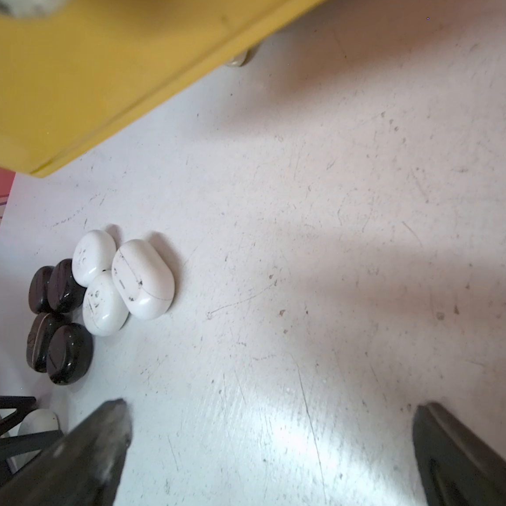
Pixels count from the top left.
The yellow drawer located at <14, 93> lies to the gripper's left.
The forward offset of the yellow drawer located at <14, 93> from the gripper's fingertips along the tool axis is 3 centimetres.
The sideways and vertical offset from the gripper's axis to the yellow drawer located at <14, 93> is 7 centimetres left and 9 centimetres up.
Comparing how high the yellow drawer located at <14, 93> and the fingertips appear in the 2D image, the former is higher.
